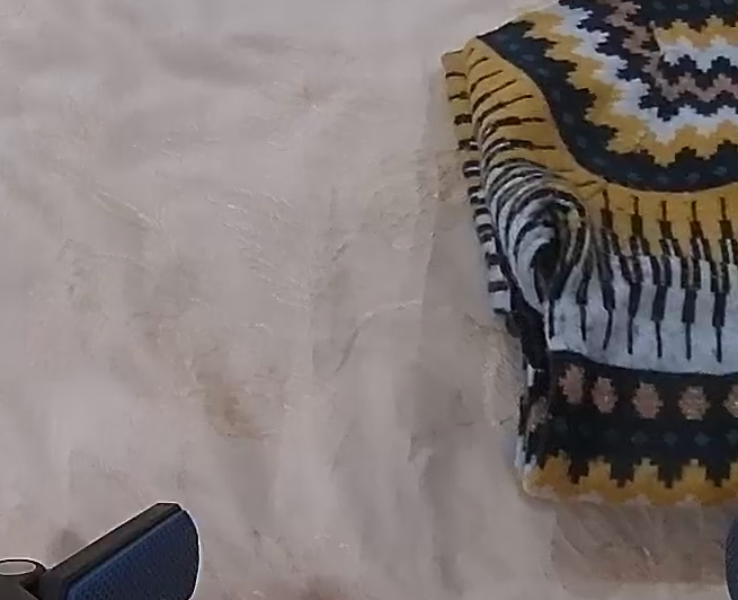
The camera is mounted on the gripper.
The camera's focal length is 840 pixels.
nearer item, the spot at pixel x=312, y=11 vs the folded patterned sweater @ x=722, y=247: The folded patterned sweater @ x=722, y=247.
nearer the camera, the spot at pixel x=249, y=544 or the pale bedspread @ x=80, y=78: The spot at pixel x=249, y=544.
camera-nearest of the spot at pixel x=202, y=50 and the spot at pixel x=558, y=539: The spot at pixel x=558, y=539.
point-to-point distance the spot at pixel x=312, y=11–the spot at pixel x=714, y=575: 32.7 cm.
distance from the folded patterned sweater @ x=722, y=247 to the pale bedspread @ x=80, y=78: 32.7 cm.
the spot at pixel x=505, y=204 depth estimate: 30.2 cm.
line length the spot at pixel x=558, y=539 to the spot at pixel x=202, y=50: 29.4 cm.
